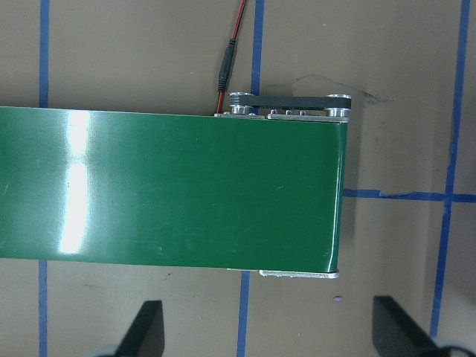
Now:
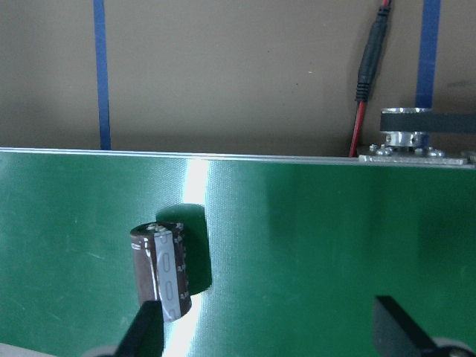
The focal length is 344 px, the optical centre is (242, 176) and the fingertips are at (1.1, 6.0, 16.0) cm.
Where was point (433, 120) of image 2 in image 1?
[255, 99]
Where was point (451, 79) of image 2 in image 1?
[268, 83]
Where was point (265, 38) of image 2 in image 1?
[164, 49]
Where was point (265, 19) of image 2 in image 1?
[164, 38]
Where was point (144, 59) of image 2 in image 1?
[78, 54]
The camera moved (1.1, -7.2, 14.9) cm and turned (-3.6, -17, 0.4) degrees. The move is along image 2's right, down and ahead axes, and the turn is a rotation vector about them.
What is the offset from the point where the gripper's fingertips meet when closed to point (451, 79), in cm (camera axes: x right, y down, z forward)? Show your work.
Same point in image 1: (268, 83)
Lens distortion: small
Corrected for the turn = (268, 83) rotated by (3.6, 17, -0.4) degrees = (377, 51)
Parallax in x = 377 − 451 = -74 px
Pixels from centre = 377 − 242 = 135 px
Depth = (focal length × move right − pixels from centre × move ahead) / parallax = (344 × 1.1 − 135 × 14.9) / (-74) = (378.4 − 2011.5) / (-74) = -1633.1 / (-74) = 22.1 cm
Right of the camera = (x − centre x) × depth / focal length = (451 − 242) × 22.1 / 344 = 13.4 cm
Down from the camera = (y − centre y) × depth / focal length = (79 − 176) × 22.1 / 344 = -6.2 cm
From the fingertips = (right, down, depth) − fingertips = (13.4, -6.2, 22.1) − (1.1, 6.0, 16.0) = (12.3, -12.2, 6.1) cm
Between the fingers? no
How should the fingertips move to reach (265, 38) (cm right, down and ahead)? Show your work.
Same point in image 1: (164, 49)
Lens distortion: small
Corrected for the turn = (164, 49) rotated by (3.6, 17, -0.4) degrees = (266, 27)
Parallax in y = 27 − 38 = -11 px
Pixels from centre = 27 − 176 = -149 px
Depth = (focal length × move down − pixels from centre × move ahead) / parallax = (344 × (-7.2) − (-149) × 14.9) / (-11) = (-2476.8 − (-2220.1)) / (-11) = -256.7 / (-11) = 23.3 cm
Right of the camera = (x − centre x) × depth / focal length = (265 − 242) × 23.3 / 344 = 1.6 cm
Down from the camera = (y − centre y) × depth / focal length = (38 − 176) × 23.3 / 344 = -9.3 cm
From the fingertips = (right, down, depth) − fingertips = (1.6, -9.3, 23.3) − (1.1, 6.0, 16.0) = (0.5, -15.3, 7.3) cm
Between the fingers? no
